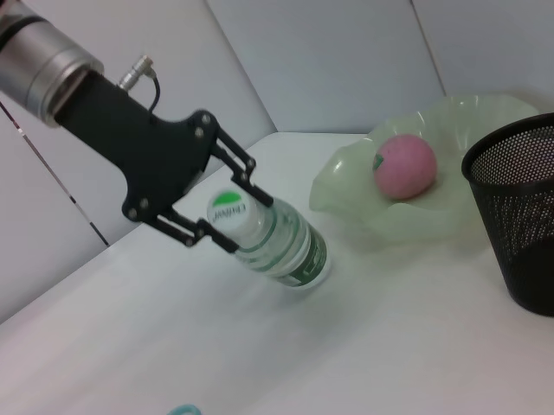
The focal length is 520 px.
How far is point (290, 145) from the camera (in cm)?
87.0
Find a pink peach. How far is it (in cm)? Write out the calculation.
Pixel: (404, 167)
Endpoints: (373, 171), (437, 163)
Apparent span = sqrt((437 - 373)^2 + (171 - 163)^2) = 64 px
Actual span: about 6.2 cm
Distance = focal length * actual span / apparent span = 520 * 6.2 / 64 = 50.4 cm
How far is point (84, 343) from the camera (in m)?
0.611
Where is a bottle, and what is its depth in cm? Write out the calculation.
Pixel: (290, 251)
Endpoints: (253, 270), (284, 201)
Apparent span = sqrt((284 - 253)^2 + (270 - 201)^2) = 76 px
Actual span: about 6.5 cm
Distance = focal length * actual span / apparent span = 520 * 6.5 / 76 = 44.5 cm
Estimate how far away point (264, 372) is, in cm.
42.1
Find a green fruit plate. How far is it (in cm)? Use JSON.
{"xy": [467, 121], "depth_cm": 54.1}
